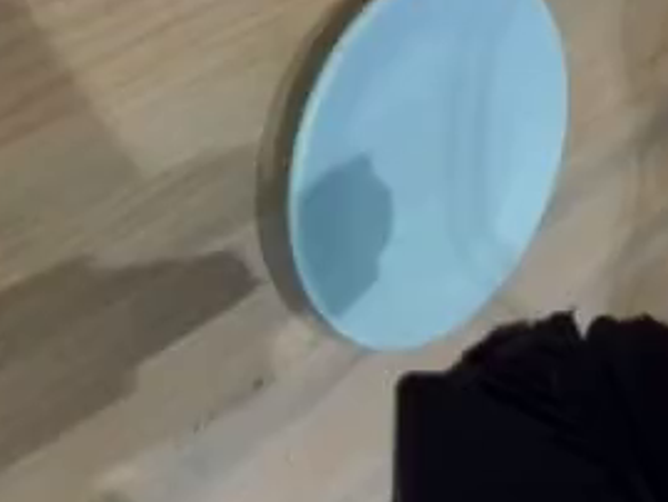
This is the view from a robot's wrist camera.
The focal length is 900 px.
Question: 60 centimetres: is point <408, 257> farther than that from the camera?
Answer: Nope

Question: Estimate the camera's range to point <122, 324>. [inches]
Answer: 8.5 inches from the camera.

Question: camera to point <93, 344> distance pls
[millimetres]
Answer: Roughly 211 millimetres.

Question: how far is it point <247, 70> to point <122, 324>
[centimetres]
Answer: The distance is about 6.7 centimetres.

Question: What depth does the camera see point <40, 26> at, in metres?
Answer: Somewhere near 0.181 metres.

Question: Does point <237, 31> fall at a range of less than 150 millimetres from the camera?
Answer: Nope

